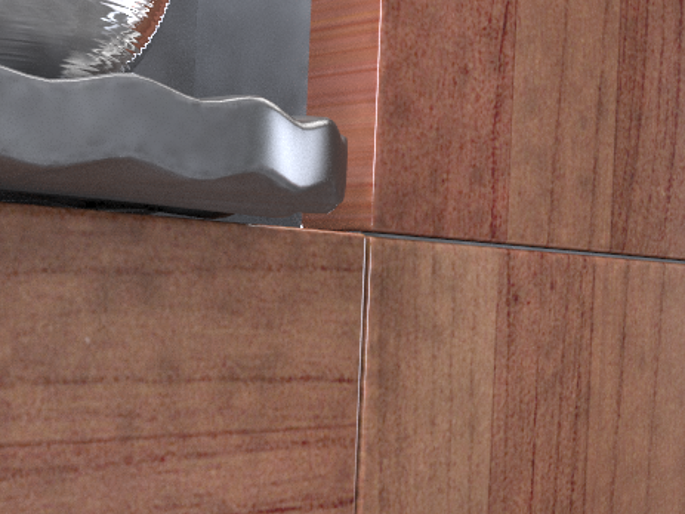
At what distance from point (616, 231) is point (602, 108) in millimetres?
58

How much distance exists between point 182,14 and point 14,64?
24cm

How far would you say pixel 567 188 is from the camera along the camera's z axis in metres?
0.59

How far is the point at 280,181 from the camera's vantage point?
1.09ft

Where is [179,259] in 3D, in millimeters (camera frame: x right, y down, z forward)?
(-54, 1, 439)

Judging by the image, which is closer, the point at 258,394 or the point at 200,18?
the point at 258,394

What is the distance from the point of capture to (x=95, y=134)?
0.29m

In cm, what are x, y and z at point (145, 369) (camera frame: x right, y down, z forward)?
(-6, 4, 43)

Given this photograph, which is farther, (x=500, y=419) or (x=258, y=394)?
(x=500, y=419)

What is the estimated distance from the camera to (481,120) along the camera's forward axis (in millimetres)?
546

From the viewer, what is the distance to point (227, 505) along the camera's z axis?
1.49 feet

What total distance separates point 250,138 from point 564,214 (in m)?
0.29

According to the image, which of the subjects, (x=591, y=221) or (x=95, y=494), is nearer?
(x=95, y=494)

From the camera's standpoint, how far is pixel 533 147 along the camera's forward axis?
1.87 ft

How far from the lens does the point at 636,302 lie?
2.06ft

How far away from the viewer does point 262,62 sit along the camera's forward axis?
0.56 meters

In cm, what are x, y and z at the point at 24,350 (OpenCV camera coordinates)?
(-10, 3, 40)

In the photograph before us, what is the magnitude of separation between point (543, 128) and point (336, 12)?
112mm

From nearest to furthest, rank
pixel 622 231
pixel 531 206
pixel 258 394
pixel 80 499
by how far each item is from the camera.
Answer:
pixel 80 499 → pixel 258 394 → pixel 531 206 → pixel 622 231

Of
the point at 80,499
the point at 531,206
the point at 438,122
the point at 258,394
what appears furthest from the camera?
the point at 531,206

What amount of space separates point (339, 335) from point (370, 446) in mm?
47

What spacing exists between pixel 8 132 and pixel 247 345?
19 centimetres

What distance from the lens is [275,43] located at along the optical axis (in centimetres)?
55
